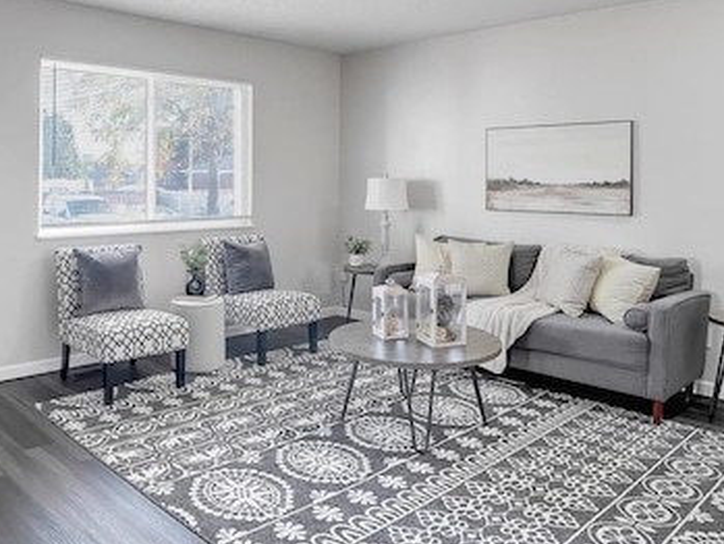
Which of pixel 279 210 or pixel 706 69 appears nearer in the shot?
pixel 706 69

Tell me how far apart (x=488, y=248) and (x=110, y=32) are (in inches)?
120

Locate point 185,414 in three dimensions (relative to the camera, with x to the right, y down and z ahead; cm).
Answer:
(-95, 76, 355)

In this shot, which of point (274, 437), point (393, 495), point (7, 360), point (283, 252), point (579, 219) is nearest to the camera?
point (393, 495)

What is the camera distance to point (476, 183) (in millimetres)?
5324

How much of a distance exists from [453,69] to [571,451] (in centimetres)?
315

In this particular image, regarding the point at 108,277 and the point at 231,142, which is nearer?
the point at 108,277

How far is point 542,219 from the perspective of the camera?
501cm

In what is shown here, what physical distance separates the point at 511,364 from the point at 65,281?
2.81 meters

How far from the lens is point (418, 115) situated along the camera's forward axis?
5.61 m

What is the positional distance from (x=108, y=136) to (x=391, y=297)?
97.6 inches

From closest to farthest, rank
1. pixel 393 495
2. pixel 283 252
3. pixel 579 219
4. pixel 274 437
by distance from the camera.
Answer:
1. pixel 393 495
2. pixel 274 437
3. pixel 579 219
4. pixel 283 252

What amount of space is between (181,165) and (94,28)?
1238mm

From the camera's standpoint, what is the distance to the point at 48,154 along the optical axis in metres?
4.20

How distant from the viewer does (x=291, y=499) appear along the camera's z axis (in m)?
2.72

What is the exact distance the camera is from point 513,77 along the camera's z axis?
5.04m

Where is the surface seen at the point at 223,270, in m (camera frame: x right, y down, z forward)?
(-1.04, -0.01, 4.90)

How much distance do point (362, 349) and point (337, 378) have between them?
3.69 ft

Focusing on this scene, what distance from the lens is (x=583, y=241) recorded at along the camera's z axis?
4850 mm

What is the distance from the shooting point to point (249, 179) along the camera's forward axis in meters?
5.42

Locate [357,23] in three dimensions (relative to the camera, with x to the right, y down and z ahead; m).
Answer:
(-0.03, -1.85, 4.86)

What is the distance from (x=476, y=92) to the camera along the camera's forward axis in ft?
17.2

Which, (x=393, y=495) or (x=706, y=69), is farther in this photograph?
(x=706, y=69)
